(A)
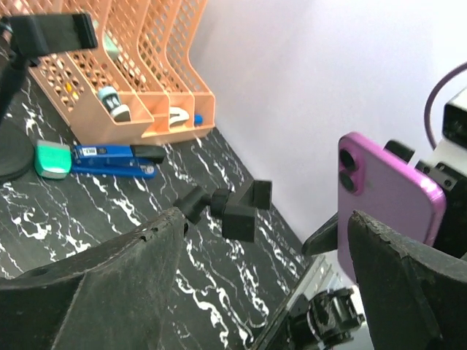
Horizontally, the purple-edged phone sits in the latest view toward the right.
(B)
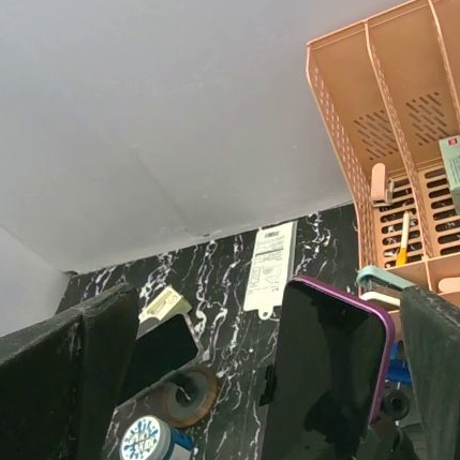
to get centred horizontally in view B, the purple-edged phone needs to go left.
